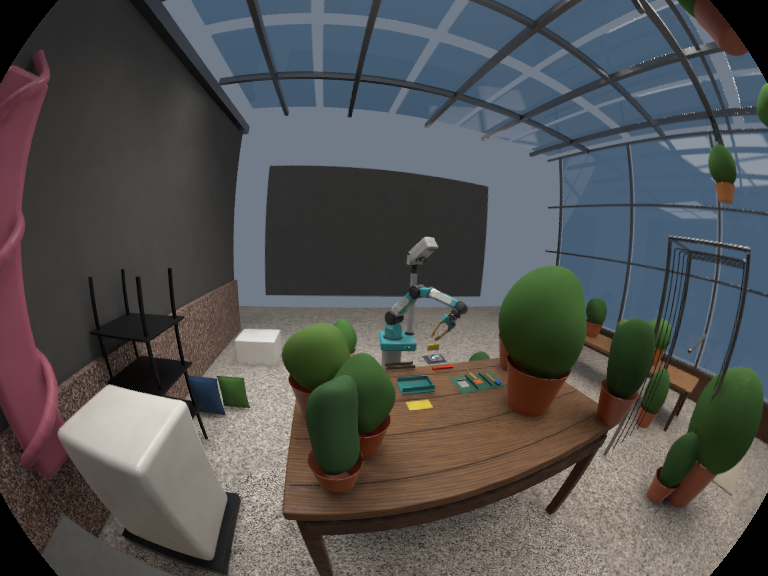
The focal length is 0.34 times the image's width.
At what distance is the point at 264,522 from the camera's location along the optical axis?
1.029 m

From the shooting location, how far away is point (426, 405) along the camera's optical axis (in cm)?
117.9

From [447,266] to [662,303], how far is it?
6635 millimetres

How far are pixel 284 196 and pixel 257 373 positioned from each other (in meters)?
5.130

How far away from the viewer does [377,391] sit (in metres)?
0.732

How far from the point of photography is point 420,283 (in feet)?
25.144

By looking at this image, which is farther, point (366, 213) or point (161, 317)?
point (366, 213)

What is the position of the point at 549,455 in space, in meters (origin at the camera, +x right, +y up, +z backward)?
(0.672, -0.680, -0.761)

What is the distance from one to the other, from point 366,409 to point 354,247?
6567mm

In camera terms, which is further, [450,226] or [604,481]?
[450,226]

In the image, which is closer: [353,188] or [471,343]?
[471,343]

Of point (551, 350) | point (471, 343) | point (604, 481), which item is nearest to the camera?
point (551, 350)

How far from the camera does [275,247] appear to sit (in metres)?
6.636

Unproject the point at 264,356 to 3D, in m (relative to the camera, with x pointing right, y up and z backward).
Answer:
(-1.526, -0.875, -3.033)

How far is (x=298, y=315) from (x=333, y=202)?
3.251m

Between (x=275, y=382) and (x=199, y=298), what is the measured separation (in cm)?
139.9

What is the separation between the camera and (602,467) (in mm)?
1291

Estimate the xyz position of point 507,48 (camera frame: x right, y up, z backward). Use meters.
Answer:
(1.254, 2.431, -1.650)

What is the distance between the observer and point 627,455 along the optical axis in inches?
51.09

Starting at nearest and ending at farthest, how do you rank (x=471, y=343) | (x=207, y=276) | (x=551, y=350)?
(x=551, y=350)
(x=207, y=276)
(x=471, y=343)

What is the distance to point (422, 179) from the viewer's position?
23.186ft

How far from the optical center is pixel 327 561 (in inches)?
26.88

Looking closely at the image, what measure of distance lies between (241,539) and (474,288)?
27.094 ft
